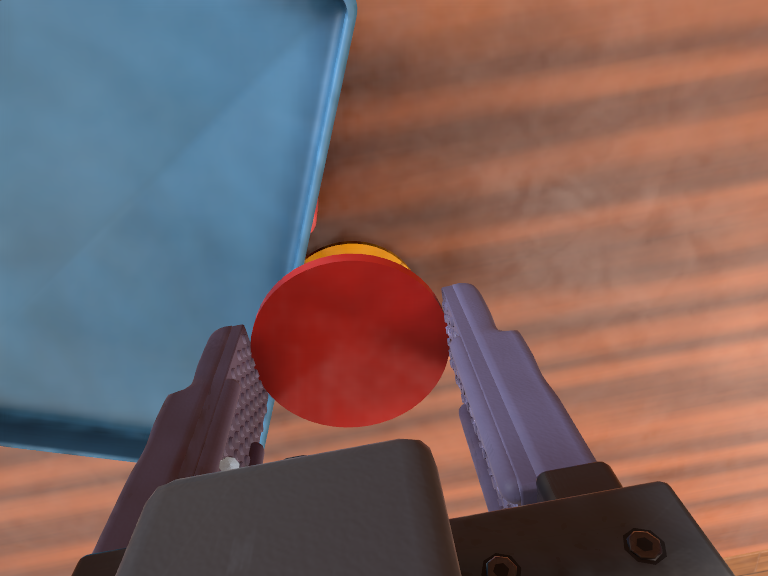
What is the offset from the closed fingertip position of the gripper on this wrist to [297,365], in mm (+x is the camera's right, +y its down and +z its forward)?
(-16, 6, -4)

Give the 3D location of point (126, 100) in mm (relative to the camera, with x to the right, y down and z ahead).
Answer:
(-128, -93, 250)

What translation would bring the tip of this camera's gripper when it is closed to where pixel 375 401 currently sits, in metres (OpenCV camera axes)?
(0.007, 0.019, 0.005)

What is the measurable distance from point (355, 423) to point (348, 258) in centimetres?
5.8

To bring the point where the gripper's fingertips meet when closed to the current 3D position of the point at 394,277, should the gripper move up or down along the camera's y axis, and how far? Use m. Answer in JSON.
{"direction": "up", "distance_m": 0.020}

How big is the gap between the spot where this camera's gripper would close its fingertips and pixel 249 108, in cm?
15.9

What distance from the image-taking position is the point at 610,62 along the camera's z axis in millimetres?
309

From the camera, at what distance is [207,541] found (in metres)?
0.047

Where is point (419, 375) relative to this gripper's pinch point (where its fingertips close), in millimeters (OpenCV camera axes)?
(21, 10, 2)

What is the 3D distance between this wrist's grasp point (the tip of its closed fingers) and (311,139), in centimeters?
14.7

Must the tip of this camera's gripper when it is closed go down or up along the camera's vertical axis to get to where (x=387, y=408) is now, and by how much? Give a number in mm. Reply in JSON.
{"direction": "down", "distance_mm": 22}

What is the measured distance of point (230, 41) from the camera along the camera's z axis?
0.243 m

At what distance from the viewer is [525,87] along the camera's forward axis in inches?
12.26

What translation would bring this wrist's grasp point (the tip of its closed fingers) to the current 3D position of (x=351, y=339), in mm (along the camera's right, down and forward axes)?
(0, -2, -6)

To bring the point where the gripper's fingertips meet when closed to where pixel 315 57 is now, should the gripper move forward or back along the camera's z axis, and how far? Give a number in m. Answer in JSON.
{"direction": "forward", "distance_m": 0.092}

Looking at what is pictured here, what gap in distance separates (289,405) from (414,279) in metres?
0.058

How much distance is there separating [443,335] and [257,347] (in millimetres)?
56

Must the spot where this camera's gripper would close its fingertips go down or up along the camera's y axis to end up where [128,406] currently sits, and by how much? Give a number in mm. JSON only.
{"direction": "down", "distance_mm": 61}

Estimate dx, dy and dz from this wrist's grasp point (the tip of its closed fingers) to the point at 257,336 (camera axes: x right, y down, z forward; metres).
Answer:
(-0.027, -0.003, -0.009)

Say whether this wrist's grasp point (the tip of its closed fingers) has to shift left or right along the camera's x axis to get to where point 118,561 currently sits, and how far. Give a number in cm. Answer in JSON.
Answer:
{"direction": "left", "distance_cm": 3.3}
